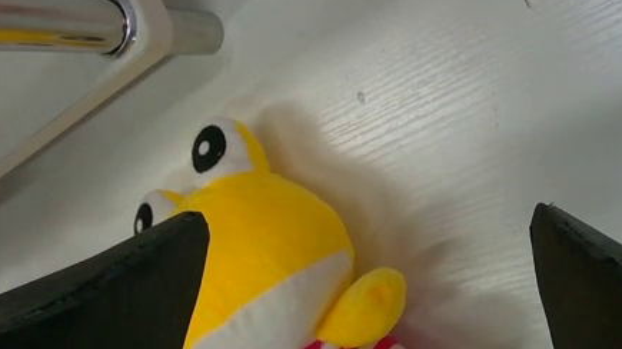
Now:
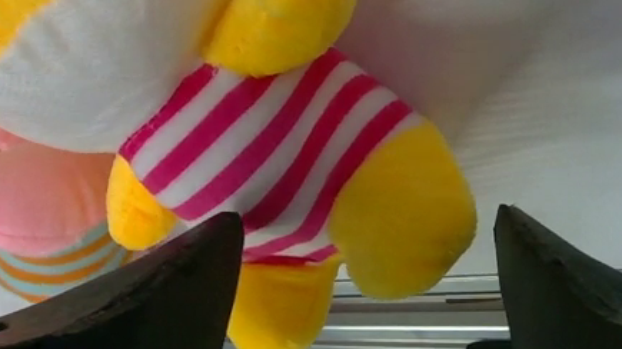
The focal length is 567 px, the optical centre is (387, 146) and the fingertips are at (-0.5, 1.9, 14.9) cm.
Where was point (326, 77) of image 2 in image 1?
out of view
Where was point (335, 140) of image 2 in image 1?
out of view
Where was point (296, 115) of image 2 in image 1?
out of view
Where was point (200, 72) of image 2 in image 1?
[314, 344]
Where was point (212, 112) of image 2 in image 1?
out of view
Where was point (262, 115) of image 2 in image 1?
out of view
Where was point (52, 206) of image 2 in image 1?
out of view
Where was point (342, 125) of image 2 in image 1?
out of view
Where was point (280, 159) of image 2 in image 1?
out of view
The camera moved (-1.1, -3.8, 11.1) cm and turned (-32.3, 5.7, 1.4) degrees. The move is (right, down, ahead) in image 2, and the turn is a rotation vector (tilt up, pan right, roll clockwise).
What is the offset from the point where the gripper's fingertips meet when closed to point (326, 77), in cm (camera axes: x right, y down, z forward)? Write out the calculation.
Same point in image 1: out of view, so can't triangulate
Estimated depth ~ 15.4 cm
Right of the camera = (x - centre x) * depth / focal length = (326 - 387) * 15.4 / 567 = -1.7 cm
Down from the camera = (y - centre y) * depth / focal length = (77 - 146) * 15.4 / 567 = -1.9 cm
Offset = (right, down, depth) - fingertips = (-1.7, -1.9, 15.4) - (-0.5, 1.9, 14.9) = (-1.2, -3.8, 0.5) cm
Between the fingers? no
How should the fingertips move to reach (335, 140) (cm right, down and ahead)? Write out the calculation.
Same point in image 1: out of view, so can't triangulate
Estimated depth ~ 14.7 cm
Right of the camera = (x - centre x) * depth / focal length = (335 - 387) * 14.7 / 567 = -1.3 cm
Down from the camera = (y - centre y) * depth / focal length = (140 - 146) * 14.7 / 567 = -0.2 cm
Offset = (right, down, depth) - fingertips = (-1.3, -0.2, 14.7) - (-0.5, 1.9, 14.9) = (-0.8, -2.1, -0.2) cm
Between the fingers? maybe
